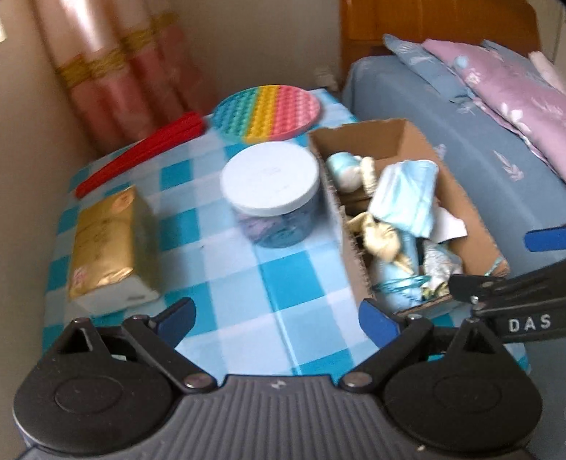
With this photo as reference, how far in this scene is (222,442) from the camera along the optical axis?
0.039 metres

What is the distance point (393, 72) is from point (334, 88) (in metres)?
0.398

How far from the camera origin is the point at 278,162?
27.7 centimetres

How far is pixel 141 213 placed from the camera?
298 mm

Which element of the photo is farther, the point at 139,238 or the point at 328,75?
the point at 328,75

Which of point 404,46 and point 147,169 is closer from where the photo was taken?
point 147,169

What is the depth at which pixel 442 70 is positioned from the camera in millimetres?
715

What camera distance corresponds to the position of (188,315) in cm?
12.2

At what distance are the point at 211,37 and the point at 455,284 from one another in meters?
1.174

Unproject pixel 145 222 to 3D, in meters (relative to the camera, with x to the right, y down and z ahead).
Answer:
(-0.169, -0.010, 0.303)

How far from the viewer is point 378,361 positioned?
66 millimetres

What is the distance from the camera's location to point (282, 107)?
0.465 meters

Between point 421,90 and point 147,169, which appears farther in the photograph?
point 421,90

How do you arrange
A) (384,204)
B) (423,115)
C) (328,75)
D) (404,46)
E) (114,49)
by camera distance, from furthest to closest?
(328,75), (404,46), (423,115), (114,49), (384,204)

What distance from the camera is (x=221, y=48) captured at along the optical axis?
929 millimetres

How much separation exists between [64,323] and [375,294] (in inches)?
15.10

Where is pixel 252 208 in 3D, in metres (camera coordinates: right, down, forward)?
(-0.028, -0.020, 0.248)

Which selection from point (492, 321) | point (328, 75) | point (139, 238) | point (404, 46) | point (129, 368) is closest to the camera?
point (129, 368)

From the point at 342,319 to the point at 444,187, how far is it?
18.3cm

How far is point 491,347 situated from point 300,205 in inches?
8.16

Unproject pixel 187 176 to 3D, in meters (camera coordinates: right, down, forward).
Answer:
(-0.146, -0.083, 0.392)

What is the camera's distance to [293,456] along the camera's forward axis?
0.118ft

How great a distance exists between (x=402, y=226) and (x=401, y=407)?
19.8 centimetres
